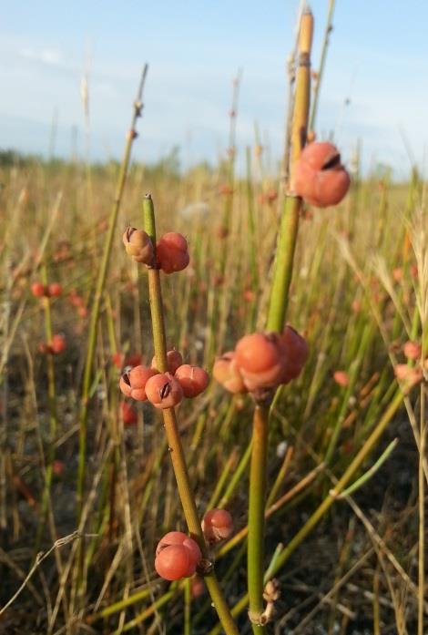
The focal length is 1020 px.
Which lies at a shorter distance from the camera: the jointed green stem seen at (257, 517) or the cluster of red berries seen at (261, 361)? the cluster of red berries
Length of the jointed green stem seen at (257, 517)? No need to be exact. 3 cm
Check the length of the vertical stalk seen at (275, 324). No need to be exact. 9 cm
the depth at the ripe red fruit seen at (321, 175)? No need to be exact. 13 cm
